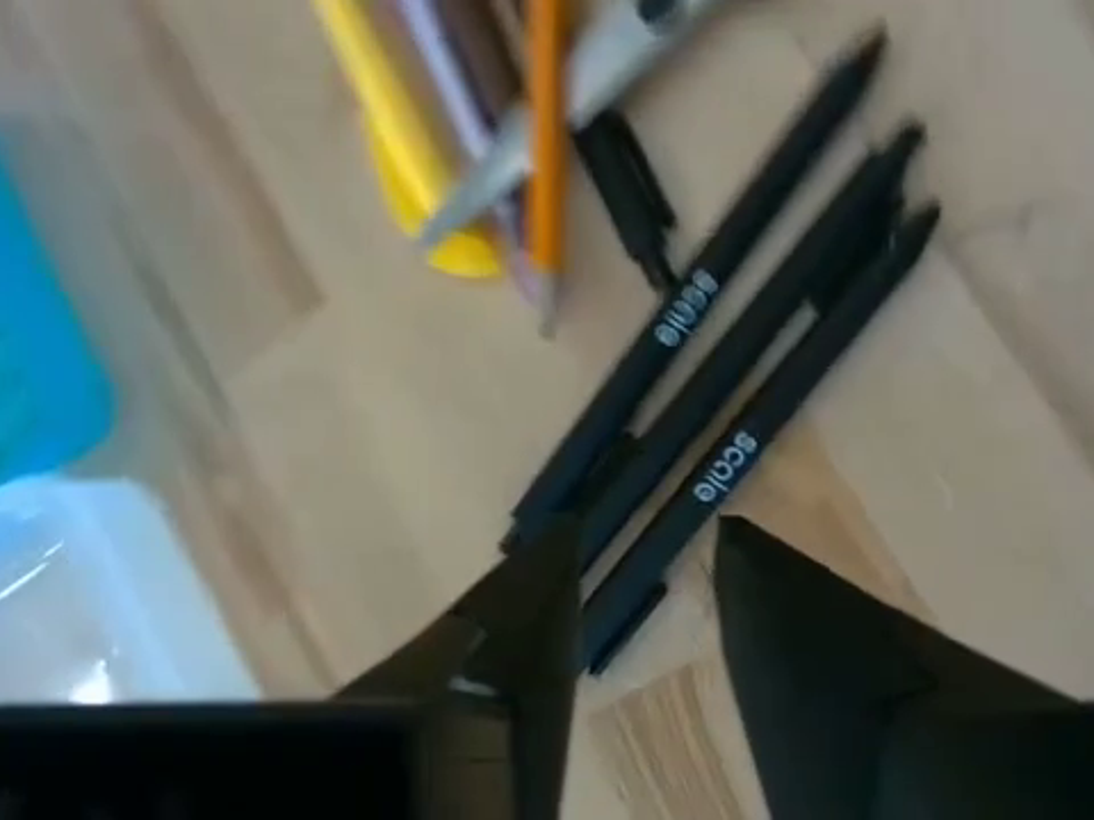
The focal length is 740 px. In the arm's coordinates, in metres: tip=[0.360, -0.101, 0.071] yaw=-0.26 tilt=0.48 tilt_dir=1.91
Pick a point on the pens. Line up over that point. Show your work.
Pens: at (764, 411)
Going straight down, the gripper lands at: (697, 514)
Error right in the image ≈ 0.015 m
Error up in the image ≈ 0.022 m
Image right, in the arm's axes = (cos(yaw), sin(yaw)) = (cos(-0.26), sin(-0.26)) = (0.966, -0.257)
Image up, in the arm's axes = (-sin(yaw), cos(yaw)) = (0.257, 0.966)
Move = error right × image right + error up × image up = 0.015 × (0.966, -0.257) + 0.022 × (0.257, 0.966) = (0.020, 0.017) m
Goal = tip + move = (0.360, -0.101) + (0.020, 0.017) = (0.380, -0.084) m
Length of the move = √(0.020² + 0.017²) = 0.026 m
Lined up already (within 0.02 m)? 0.026 ≥ 0.02, so no
